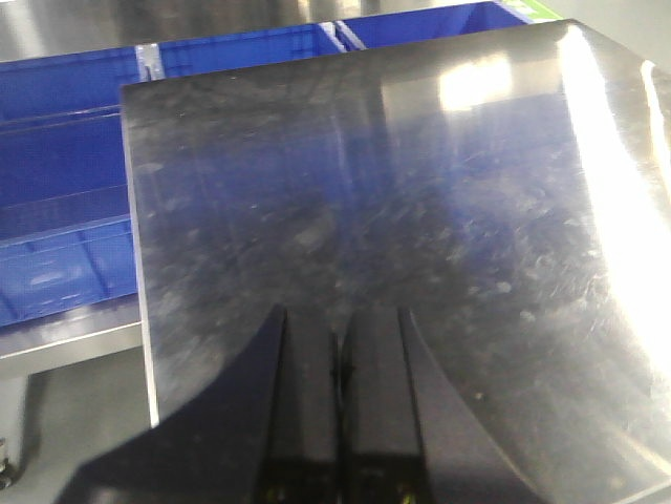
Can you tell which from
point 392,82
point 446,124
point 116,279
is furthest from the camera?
point 116,279

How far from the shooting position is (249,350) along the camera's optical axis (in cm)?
9.8

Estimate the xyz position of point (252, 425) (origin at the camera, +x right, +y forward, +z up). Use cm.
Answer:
(-1.0, 7.4, -2.8)

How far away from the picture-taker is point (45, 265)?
0.779 meters

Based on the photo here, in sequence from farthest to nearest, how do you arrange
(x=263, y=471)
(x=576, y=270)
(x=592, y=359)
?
(x=576, y=270)
(x=592, y=359)
(x=263, y=471)

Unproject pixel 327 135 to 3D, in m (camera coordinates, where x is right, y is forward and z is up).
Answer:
(0.005, 0.486, 0.087)

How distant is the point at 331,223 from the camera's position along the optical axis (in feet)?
1.313

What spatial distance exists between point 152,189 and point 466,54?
399 mm

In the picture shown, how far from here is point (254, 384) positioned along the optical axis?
0.086 metres

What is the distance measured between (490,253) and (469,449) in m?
0.317

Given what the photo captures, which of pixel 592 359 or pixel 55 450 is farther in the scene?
pixel 55 450

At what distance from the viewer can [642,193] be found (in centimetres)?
42.8

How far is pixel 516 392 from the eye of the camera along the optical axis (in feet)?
0.969

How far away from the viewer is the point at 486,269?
0.363m

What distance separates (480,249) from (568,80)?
0.984ft

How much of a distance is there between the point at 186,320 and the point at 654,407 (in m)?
0.276

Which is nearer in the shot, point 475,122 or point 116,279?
point 475,122

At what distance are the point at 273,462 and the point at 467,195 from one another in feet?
1.231

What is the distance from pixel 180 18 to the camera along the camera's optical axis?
0.561 m

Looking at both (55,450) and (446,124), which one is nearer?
(446,124)

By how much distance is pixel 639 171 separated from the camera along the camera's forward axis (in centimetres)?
45.1

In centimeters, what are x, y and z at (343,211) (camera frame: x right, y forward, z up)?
(1.6, 40.9, 1.4)

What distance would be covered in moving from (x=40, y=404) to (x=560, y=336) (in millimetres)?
1116
